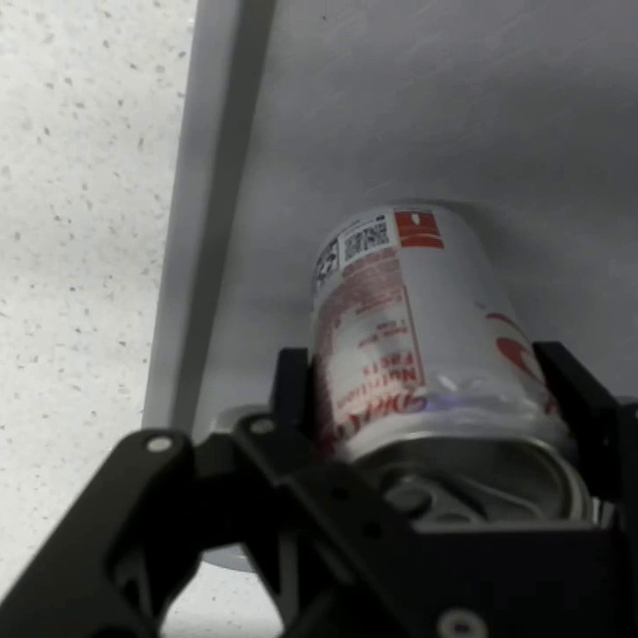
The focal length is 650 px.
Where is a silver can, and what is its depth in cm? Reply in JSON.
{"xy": [439, 417], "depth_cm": 12.5}
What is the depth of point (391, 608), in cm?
7.1
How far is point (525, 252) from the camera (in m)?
0.231
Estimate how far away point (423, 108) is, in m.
0.202
